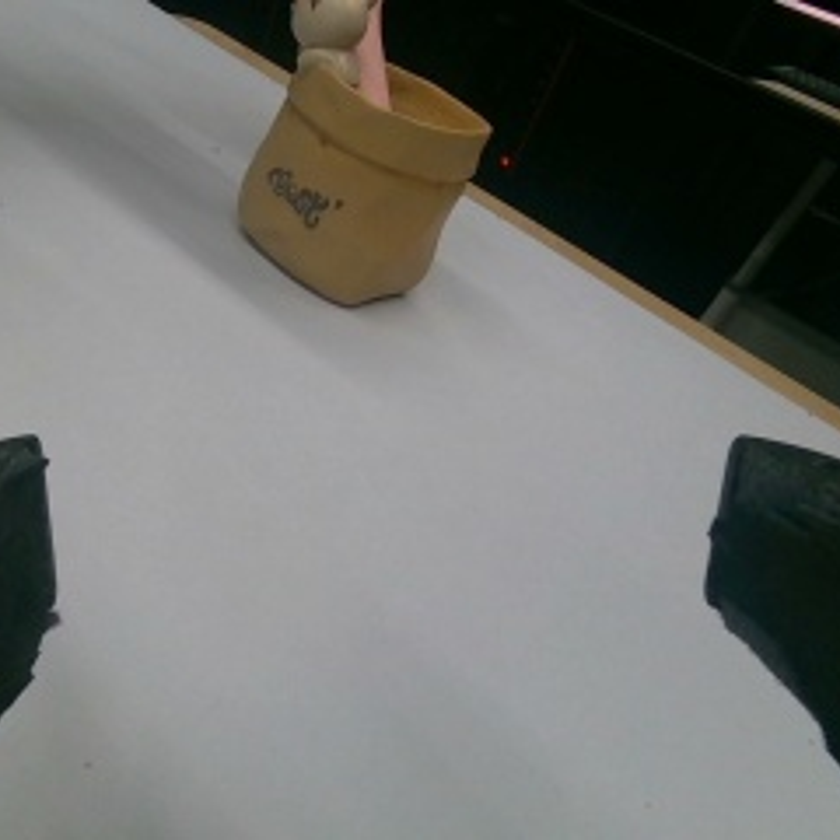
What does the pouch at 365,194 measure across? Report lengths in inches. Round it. 3in
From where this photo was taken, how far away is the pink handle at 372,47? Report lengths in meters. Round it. 0.29m
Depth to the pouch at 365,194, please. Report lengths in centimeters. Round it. 28cm
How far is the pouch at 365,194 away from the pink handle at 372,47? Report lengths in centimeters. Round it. 6cm
